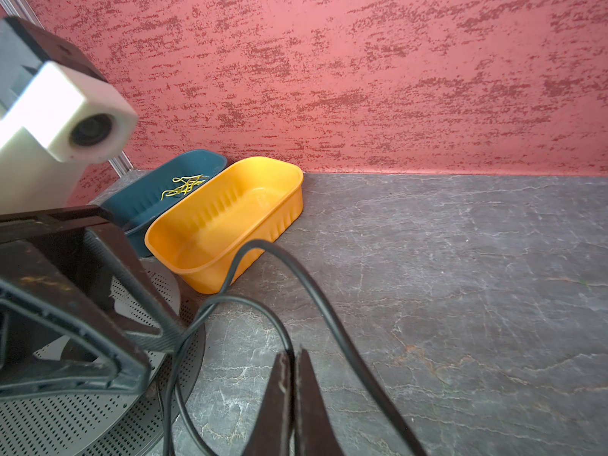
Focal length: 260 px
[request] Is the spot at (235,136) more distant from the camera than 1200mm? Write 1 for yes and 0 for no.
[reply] 0
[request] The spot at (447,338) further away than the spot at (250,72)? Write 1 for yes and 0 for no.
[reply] 0
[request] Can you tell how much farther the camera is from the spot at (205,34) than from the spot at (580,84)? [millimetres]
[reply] 83mm
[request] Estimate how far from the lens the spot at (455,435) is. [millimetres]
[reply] 220mm
